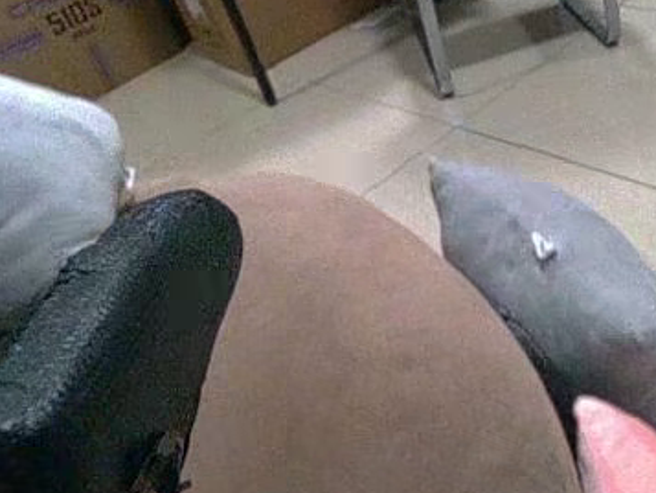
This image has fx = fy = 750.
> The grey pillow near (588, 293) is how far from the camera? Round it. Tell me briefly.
Maybe 49 centimetres.
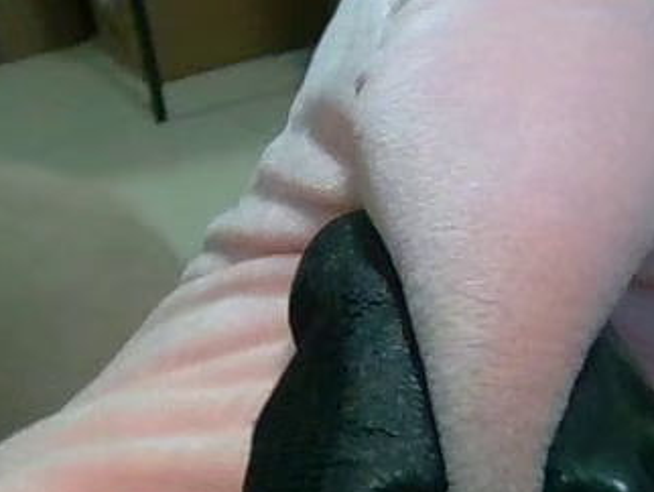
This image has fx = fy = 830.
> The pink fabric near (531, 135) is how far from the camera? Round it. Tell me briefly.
Maybe 7 centimetres.
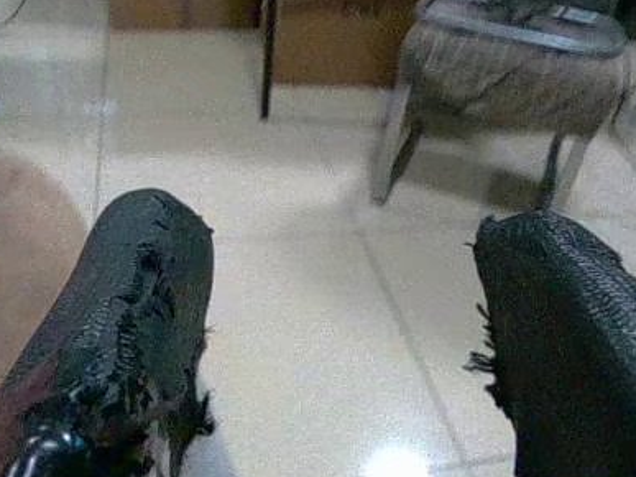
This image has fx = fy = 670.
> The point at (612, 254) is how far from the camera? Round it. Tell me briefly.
Maybe 9 centimetres.
